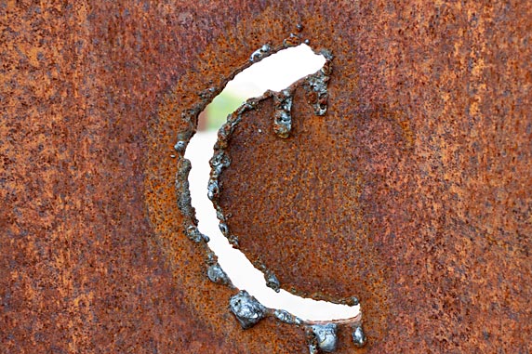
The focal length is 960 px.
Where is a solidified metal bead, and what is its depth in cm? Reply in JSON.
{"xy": [246, 309], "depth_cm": 26.9}
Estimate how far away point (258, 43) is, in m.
0.258
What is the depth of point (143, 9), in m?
0.258
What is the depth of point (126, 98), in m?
0.263
